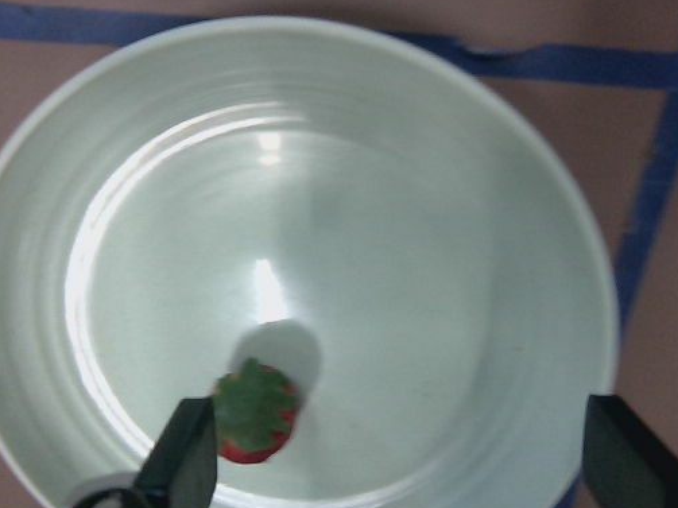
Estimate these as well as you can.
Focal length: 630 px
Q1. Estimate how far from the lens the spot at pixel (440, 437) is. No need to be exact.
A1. It's about 0.21 m away.

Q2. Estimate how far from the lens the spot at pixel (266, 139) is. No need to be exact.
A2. It's about 0.18 m away.

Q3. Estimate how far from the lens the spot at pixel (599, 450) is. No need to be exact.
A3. It's about 0.13 m away.

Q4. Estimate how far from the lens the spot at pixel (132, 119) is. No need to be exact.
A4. It's about 0.18 m away.

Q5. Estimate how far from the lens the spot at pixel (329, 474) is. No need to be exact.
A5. It's about 0.22 m away.

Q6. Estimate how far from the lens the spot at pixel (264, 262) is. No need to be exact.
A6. It's about 0.19 m away.

